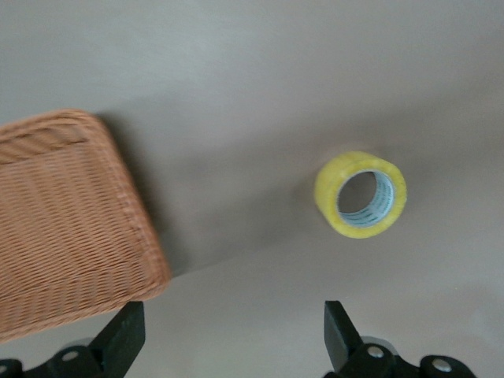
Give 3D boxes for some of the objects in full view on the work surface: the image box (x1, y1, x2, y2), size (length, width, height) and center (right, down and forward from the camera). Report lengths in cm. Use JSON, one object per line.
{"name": "yellow tape roll", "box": [314, 151, 406, 239], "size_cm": [11.4, 10.9, 4.3], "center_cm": [14.3, 0.6, 41.0]}

